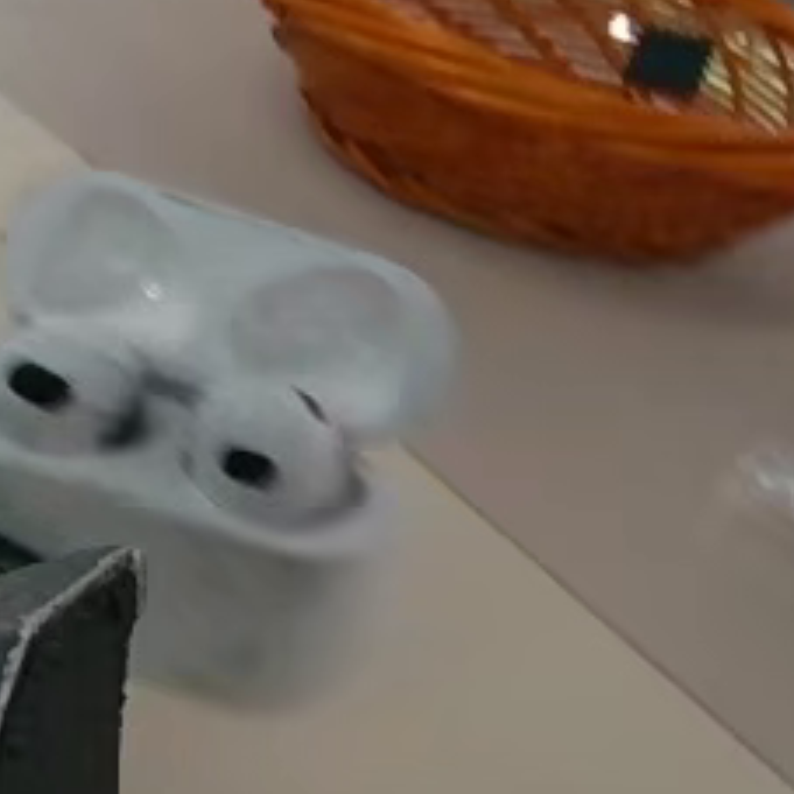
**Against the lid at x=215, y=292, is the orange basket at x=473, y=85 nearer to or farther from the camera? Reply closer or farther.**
farther

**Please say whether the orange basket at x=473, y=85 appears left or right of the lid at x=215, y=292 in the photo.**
right

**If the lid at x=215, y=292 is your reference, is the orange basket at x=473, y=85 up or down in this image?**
up

